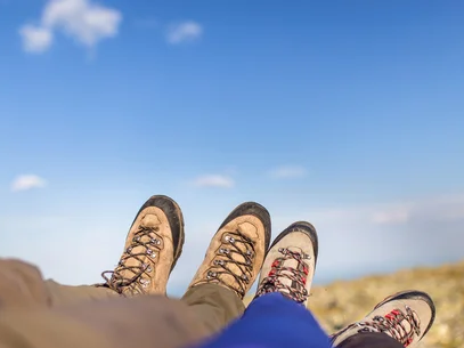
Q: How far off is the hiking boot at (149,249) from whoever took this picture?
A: 4.2 feet
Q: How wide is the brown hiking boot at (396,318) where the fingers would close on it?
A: 0.3 feet
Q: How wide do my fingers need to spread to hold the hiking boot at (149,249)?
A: 0.3 feet
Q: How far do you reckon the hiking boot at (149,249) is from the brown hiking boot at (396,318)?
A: 1.6 feet
